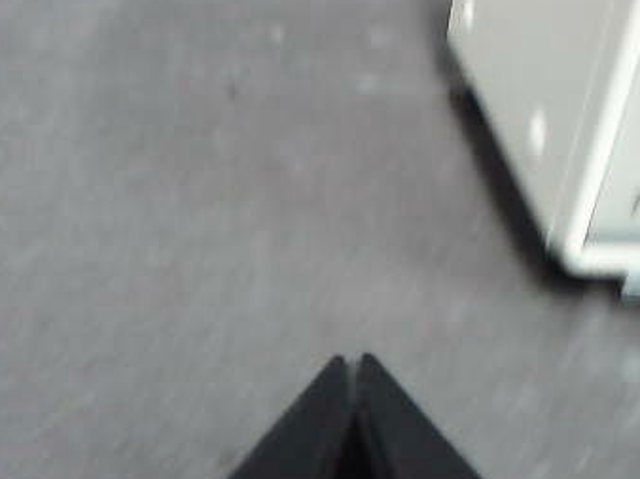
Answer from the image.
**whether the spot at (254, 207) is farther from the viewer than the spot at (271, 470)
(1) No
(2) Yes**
(2) Yes

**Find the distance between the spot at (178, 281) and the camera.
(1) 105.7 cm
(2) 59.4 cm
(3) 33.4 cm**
(3) 33.4 cm

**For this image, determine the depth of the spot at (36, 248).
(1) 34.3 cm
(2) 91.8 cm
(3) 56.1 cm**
(1) 34.3 cm

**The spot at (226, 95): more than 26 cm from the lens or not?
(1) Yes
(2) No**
(1) Yes

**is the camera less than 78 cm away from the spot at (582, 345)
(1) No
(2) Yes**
(2) Yes

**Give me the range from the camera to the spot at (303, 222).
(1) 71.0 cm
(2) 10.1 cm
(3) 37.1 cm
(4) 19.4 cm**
(3) 37.1 cm

